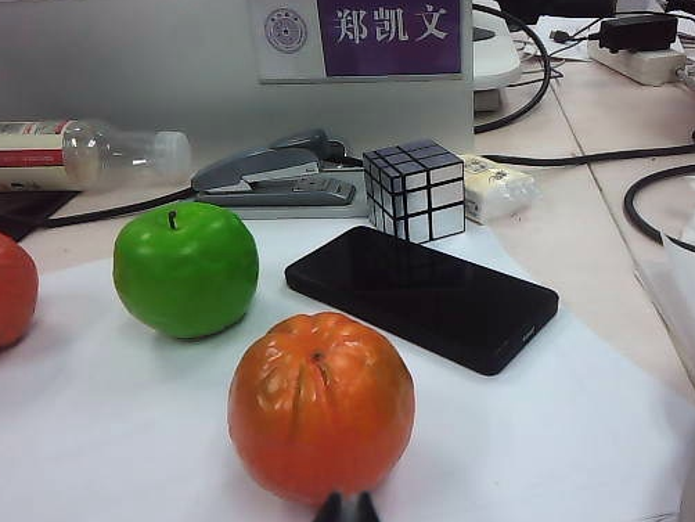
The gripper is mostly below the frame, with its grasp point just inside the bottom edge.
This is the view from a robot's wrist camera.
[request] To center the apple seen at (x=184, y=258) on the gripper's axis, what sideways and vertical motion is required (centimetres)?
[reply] 11.6 centimetres left, 9.8 centimetres down
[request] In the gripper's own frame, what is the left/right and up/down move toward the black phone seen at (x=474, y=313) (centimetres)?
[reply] 4.3 centimetres right, 13.7 centimetres down
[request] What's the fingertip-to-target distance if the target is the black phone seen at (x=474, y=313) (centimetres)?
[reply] ~27.2 centimetres
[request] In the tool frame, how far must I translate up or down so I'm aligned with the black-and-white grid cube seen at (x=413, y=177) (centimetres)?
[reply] 10.1 centimetres down
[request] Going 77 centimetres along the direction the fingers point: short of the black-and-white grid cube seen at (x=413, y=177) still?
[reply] no
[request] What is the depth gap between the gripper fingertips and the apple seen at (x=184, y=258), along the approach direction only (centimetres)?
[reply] ~22.6 centimetres
